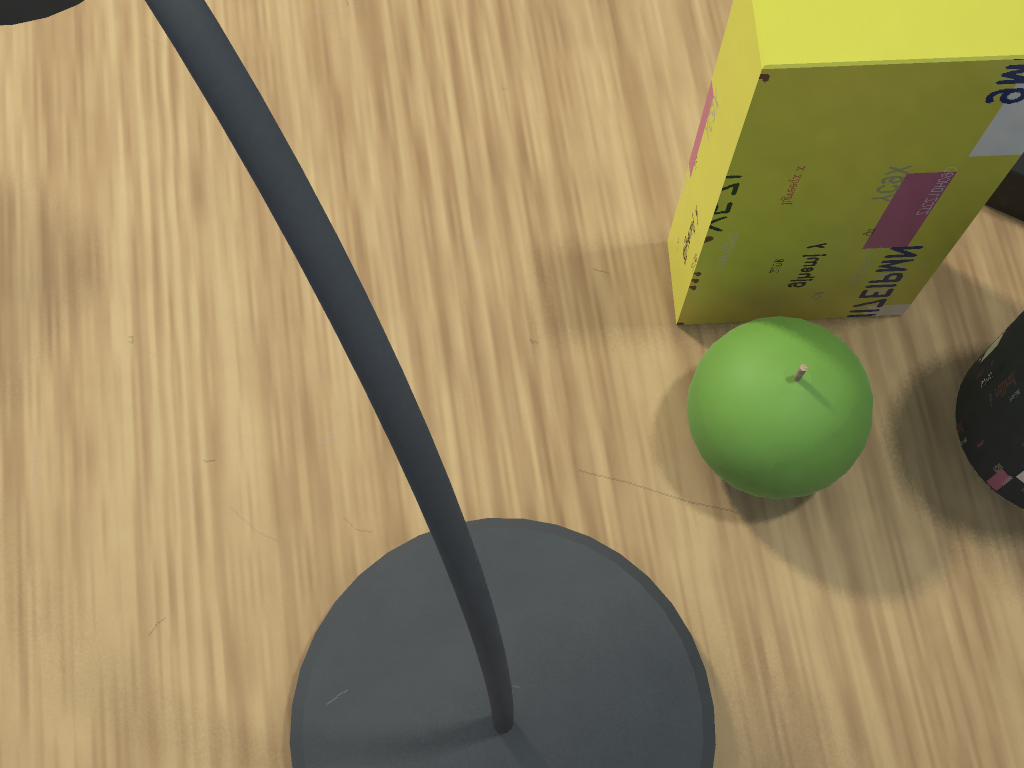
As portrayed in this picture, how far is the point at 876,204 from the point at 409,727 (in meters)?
0.24

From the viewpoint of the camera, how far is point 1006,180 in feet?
1.70

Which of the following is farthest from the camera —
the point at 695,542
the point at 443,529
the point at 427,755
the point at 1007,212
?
the point at 1007,212

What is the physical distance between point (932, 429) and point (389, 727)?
0.776 ft

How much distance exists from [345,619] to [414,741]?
0.05 m

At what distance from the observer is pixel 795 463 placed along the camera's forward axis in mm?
447

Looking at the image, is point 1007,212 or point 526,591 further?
point 1007,212

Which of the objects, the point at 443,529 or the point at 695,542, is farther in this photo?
the point at 695,542

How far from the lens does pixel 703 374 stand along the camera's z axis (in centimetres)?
46.4

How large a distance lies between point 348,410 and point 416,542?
0.07m

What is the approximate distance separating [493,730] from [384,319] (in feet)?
0.55

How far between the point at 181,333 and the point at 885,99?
0.28 meters

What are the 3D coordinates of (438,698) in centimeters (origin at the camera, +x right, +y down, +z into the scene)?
(-2.5, 10.9, 44.9)

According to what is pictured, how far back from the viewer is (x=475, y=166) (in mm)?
543

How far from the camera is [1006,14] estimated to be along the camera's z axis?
35.8 cm

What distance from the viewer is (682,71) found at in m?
0.56

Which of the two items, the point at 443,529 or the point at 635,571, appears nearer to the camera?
the point at 443,529

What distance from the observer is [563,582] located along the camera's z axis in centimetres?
46.4

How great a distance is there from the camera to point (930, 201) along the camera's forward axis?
0.43 meters

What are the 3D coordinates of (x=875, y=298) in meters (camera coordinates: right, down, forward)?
(0.141, -0.033, 0.504)

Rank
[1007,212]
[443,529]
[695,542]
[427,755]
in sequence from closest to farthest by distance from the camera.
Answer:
[443,529], [427,755], [695,542], [1007,212]

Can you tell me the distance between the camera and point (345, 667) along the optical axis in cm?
45.3

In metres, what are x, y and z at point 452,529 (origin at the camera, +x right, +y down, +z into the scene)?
(-0.012, 0.029, 0.254)
